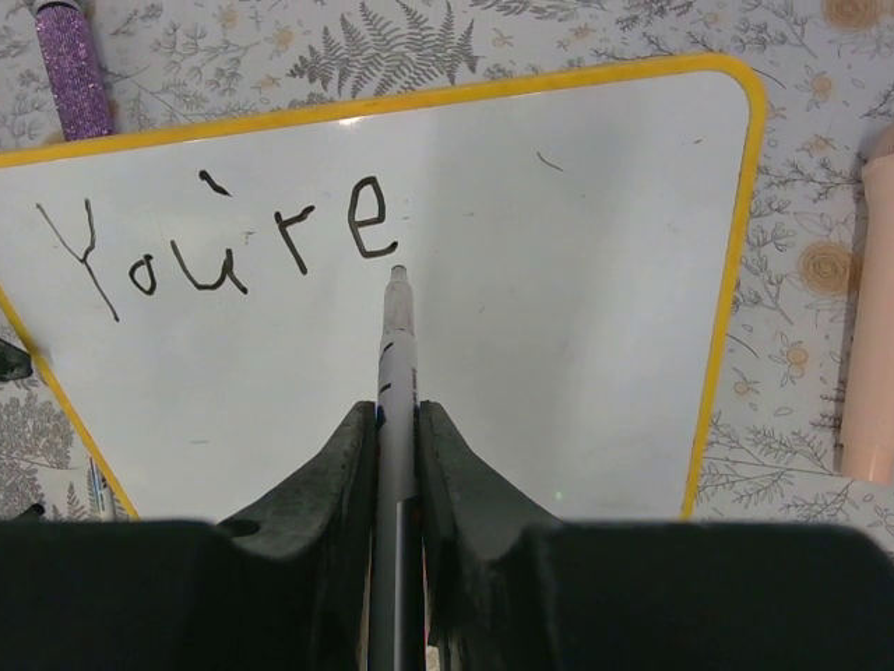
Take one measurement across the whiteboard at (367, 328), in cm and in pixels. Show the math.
True size ≈ 34.4 cm
Edges: (43, 373), (733, 279)
Size in the image = √((733 − 43)² + (373 − 279)²) = 696 px
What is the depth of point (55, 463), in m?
0.465
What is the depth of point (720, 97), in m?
0.222
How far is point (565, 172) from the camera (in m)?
0.241
